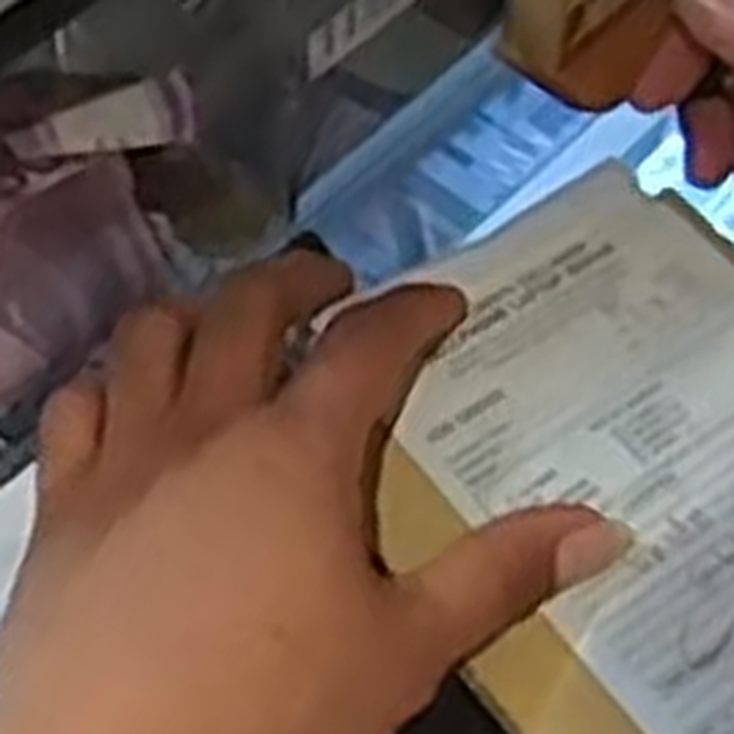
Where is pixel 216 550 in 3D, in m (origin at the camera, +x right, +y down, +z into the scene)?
(-0.030, 0.037, 0.386)

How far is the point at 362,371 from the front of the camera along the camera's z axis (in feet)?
1.462

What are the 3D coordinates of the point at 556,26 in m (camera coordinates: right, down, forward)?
(0.055, -0.098, 0.536)

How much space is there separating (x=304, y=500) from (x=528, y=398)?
0.096 m

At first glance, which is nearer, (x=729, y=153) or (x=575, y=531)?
(x=575, y=531)

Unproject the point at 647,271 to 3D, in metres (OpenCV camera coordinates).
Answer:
(0.075, -0.026, 0.504)

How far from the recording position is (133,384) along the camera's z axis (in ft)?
1.459

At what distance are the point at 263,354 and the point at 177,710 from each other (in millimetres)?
103

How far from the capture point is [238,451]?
1.325 feet

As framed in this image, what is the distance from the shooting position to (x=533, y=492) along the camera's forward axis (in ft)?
1.538

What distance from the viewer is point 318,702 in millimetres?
385

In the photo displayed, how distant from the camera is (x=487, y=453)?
47.3 centimetres

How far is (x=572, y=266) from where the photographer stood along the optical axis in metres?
0.507

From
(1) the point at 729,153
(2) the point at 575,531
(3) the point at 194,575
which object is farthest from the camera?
(1) the point at 729,153

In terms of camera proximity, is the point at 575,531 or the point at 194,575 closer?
the point at 194,575

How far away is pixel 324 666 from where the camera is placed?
0.389 m

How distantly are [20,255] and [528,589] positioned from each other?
0.144 metres

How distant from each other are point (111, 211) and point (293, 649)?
13.9 centimetres

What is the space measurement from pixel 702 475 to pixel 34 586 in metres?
0.166

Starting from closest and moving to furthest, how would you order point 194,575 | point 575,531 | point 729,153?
point 194,575
point 575,531
point 729,153

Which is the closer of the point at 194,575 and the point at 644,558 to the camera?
the point at 194,575

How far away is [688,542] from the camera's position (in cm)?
45.9
